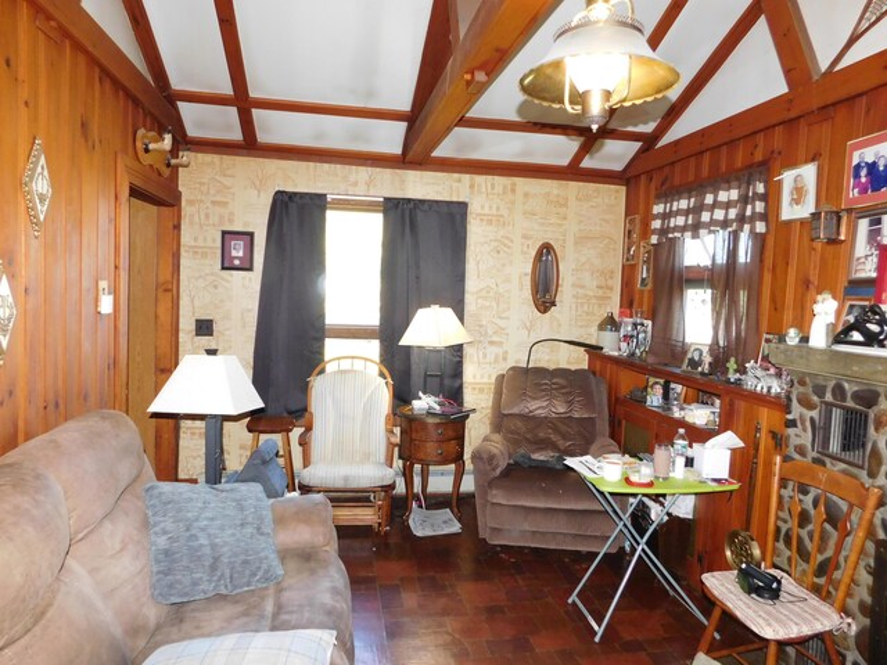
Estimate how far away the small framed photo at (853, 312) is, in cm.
263.9
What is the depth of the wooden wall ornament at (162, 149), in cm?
340.7
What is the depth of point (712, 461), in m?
2.779
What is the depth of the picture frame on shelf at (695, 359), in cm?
359.6
